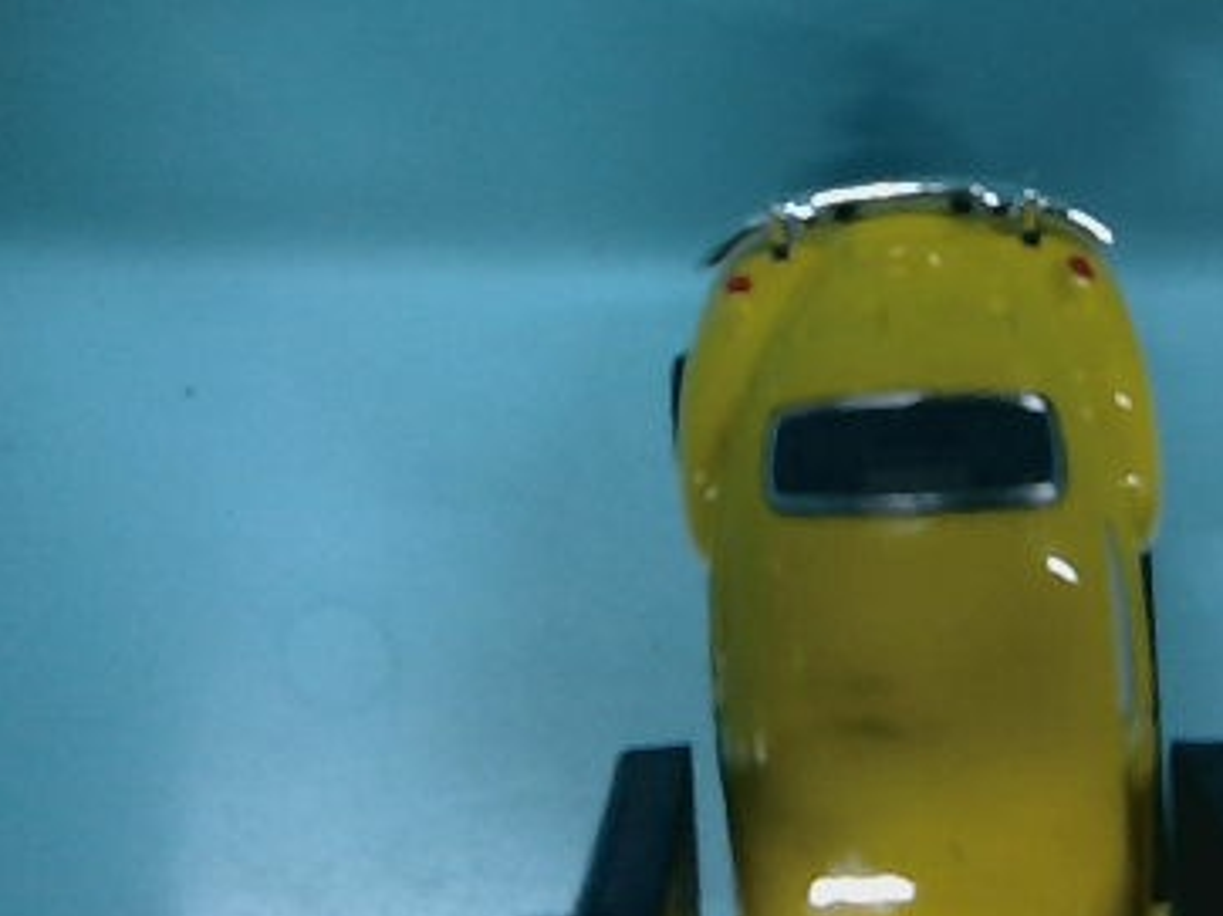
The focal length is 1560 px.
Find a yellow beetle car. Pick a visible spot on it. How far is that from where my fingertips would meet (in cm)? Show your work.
Where the fingertips would meet: at (933, 844), depth ≈ 16.0 cm
Yellow beetle car: at (910, 403), depth ≈ 14.1 cm
Ahead = object depth − fingertip depth = 14.1 − 16.0 = -1.9 cm
Right of the fingertips ≈ -0.3 cm
Down from the fingertips ≈ -4.7 cm
Straight-line distance = √(ahead² + right² + down²) = √((-1.9)² + (-0.3)² + (-4.7)²) = 5.1 cm
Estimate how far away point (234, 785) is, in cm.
19.6
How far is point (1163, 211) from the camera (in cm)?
18.4
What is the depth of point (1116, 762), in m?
0.137
